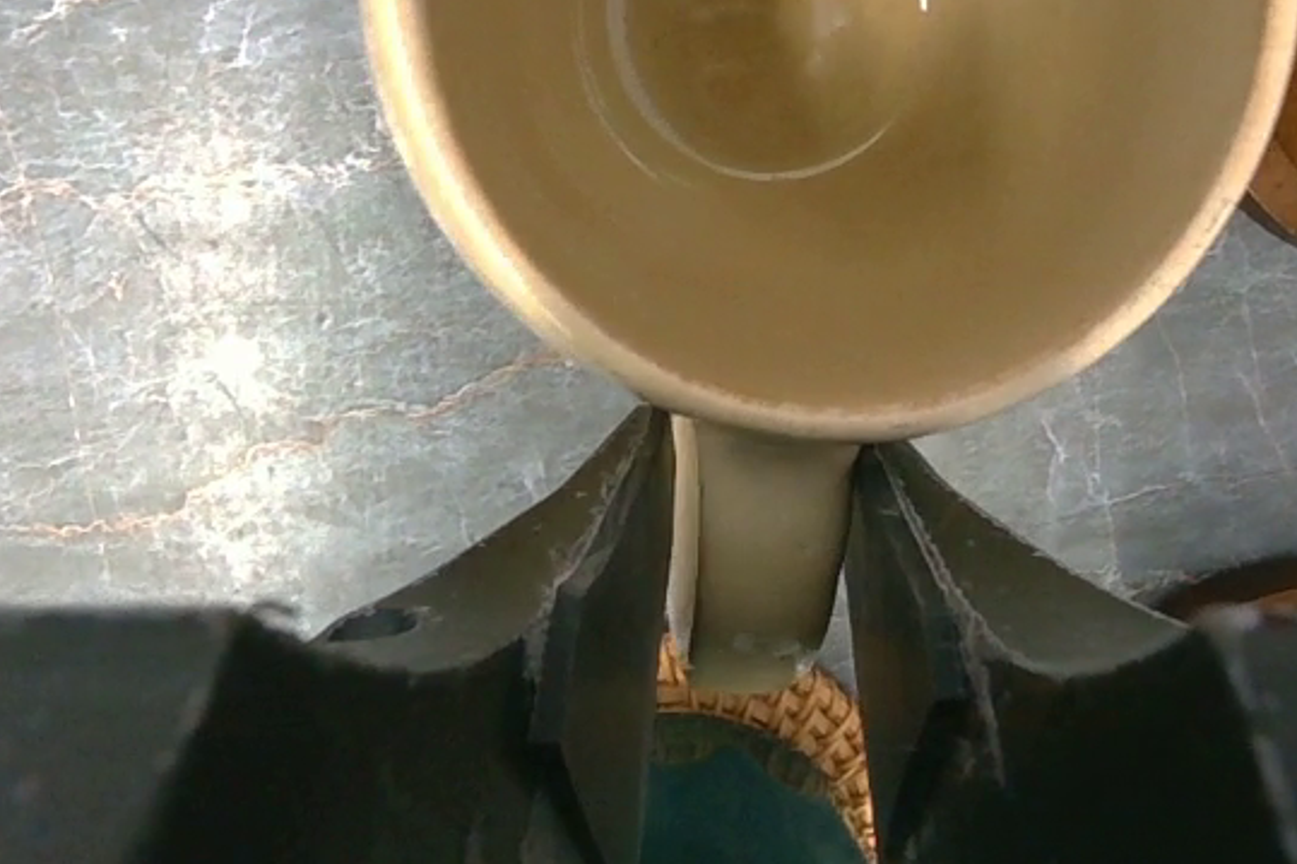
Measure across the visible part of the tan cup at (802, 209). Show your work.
Real size: about 7.3 cm
Opposite edges: (434, 209), (1230, 209)
Apparent size = 1230 - 434 = 796 px
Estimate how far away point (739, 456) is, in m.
0.12
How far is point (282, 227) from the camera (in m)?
0.19
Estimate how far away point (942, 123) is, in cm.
15.4
